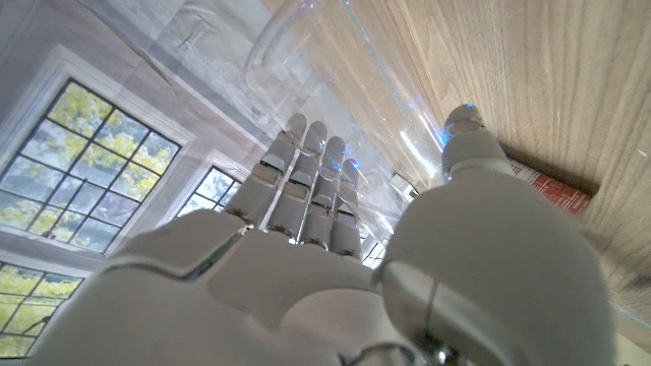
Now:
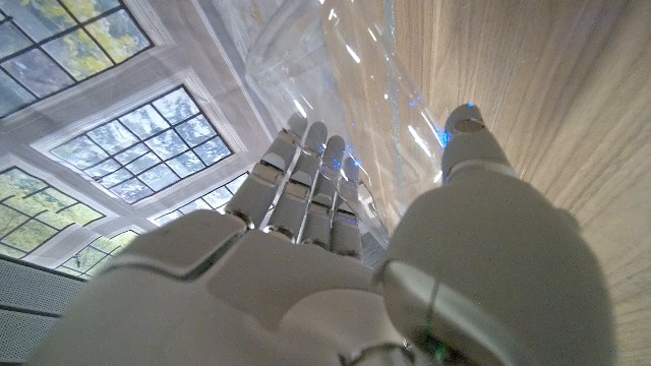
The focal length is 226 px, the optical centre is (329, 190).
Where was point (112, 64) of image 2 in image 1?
[159, 177]
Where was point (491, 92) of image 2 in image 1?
[489, 53]
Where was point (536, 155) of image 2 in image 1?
[565, 93]
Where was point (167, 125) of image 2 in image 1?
[213, 203]
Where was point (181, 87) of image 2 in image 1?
[212, 168]
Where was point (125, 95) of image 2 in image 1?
[175, 195]
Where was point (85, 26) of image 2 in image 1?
[133, 159]
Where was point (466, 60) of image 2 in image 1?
[450, 35]
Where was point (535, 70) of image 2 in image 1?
[526, 19]
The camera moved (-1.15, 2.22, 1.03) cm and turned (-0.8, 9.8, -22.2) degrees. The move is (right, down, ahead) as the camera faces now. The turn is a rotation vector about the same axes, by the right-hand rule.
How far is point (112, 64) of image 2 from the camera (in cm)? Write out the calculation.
In image 1: (159, 177)
Lens distortion: small, but non-square pixels can throw off triangulation
Depth ≈ 37.5 cm
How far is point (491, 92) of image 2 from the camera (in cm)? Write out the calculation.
In image 1: (489, 53)
Lens distortion: small, but non-square pixels can throw off triangulation
Depth ≈ 18.8 cm
